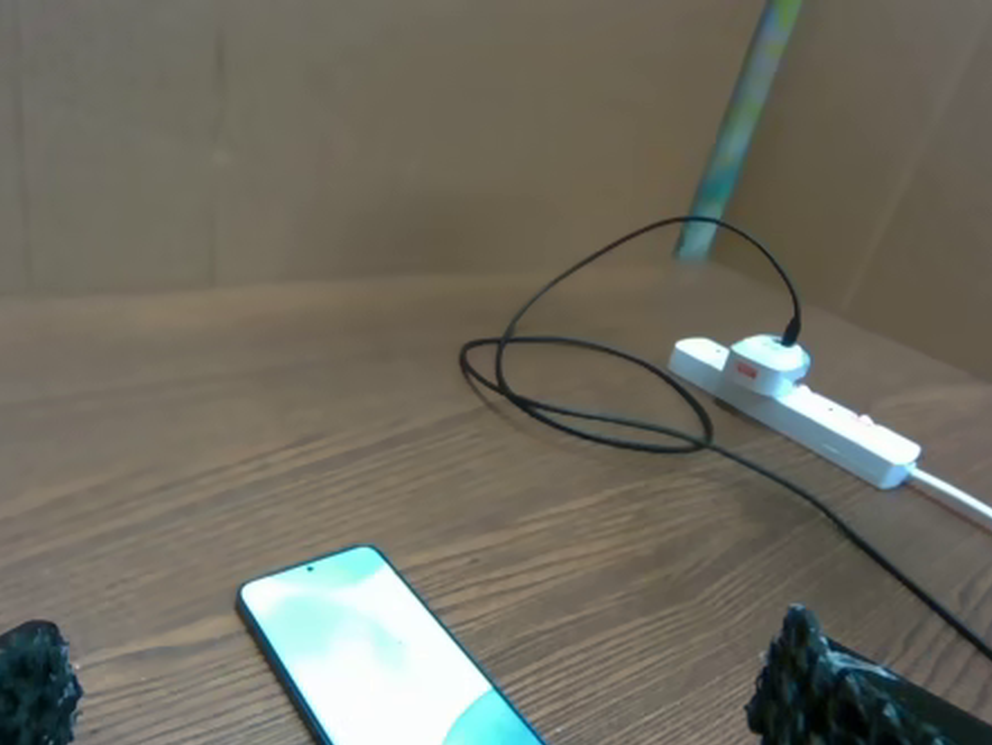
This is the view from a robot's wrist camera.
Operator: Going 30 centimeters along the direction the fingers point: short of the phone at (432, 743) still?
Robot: No
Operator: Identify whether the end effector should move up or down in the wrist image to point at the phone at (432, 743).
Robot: The gripper should go down.
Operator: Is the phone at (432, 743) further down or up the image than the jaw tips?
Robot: In the image, the phone at (432, 743) appears further down.
